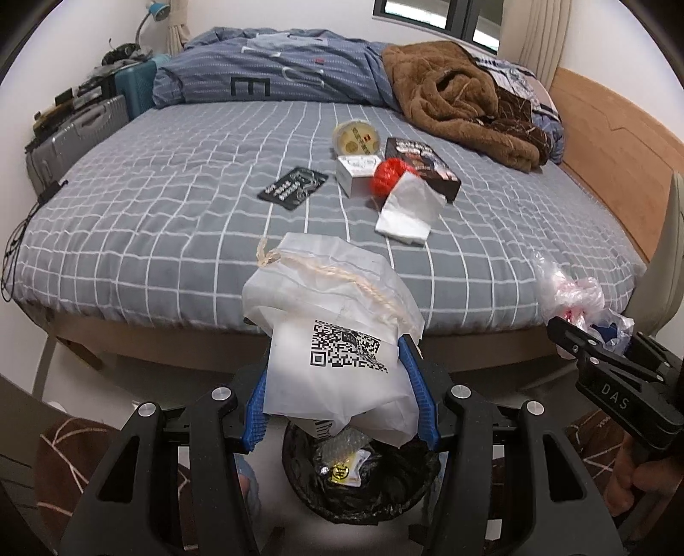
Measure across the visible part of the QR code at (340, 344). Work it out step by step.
Actual span ≈ 2.6 cm
Opposite edges: (311, 342), (378, 348)
Apparent span = √((378 - 311)² + (348 - 342)²) = 67 px
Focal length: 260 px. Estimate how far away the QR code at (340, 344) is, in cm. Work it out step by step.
Depth = focal length × actual span / apparent span = 260 × 2.6 / 67 = 10.1 cm
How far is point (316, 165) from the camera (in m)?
0.43
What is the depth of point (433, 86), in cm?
68.9
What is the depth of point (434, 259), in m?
0.30
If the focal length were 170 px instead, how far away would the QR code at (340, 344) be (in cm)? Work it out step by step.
Depth = focal length × actual span / apparent span = 170 × 2.6 / 67 = 6.6 cm
